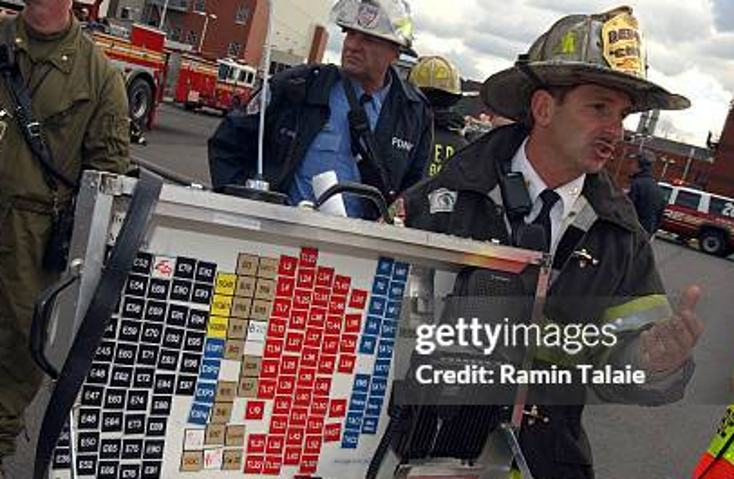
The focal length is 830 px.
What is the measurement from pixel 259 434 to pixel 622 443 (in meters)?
4.83

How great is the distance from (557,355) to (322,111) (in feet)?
5.77

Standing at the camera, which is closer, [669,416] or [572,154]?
[572,154]

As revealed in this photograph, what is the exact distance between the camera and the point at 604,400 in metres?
2.08

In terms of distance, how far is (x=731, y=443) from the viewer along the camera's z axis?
6.40 feet

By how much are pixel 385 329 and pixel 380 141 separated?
1942mm

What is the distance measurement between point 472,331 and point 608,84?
784mm

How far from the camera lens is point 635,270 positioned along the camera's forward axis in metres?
2.12

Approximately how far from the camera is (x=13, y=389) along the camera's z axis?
296 centimetres

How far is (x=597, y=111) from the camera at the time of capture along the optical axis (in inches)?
85.0

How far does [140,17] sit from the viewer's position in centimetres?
5787

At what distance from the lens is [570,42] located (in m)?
2.11

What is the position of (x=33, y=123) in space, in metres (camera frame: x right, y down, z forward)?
(-1.16, -0.40, 2.81)

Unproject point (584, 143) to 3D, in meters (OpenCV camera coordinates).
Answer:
(0.54, -0.24, 2.15)

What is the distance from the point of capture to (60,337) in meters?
1.44

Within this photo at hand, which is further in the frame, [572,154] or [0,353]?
[0,353]

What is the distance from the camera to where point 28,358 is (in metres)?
2.94

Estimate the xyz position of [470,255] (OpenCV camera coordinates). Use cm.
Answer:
(21, 3, 172)

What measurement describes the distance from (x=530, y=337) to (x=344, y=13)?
2042 mm

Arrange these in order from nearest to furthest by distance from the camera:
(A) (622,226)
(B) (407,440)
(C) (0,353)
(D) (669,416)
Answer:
(B) (407,440) < (A) (622,226) < (C) (0,353) < (D) (669,416)

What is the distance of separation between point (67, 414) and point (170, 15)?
66347 millimetres

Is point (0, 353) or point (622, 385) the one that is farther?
point (0, 353)

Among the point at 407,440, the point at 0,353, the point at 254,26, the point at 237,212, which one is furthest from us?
the point at 254,26
